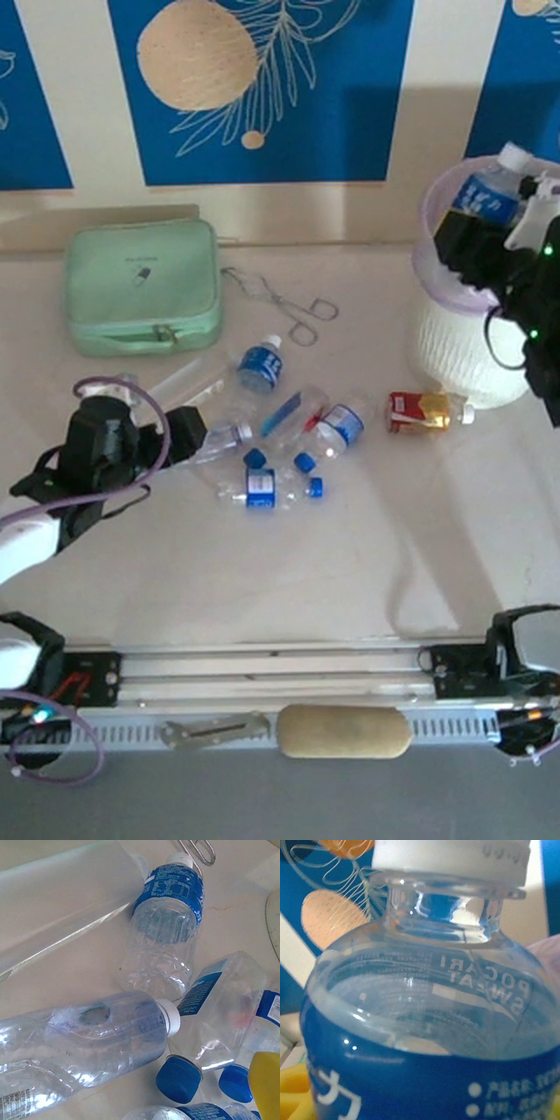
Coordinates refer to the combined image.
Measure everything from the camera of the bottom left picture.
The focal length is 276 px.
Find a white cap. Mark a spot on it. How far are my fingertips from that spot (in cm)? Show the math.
Where the fingertips would meet: pixel (111, 1067), depth ≈ 9.4 cm
White cap: pixel (171, 1017), depth ≈ 21.3 cm
Forward = object depth - fingertip depth = 21.3 - 9.4 = 11.9 cm
Right of the fingertips ≈ 4.8 cm
Down from the fingertips ≈ 0.6 cm
Total distance = √(forward² + right² + down²) = √(11.9² + 4.8² + 0.6²) = 12.8 cm
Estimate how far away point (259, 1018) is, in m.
0.27
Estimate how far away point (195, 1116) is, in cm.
18.9
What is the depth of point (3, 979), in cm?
17.7
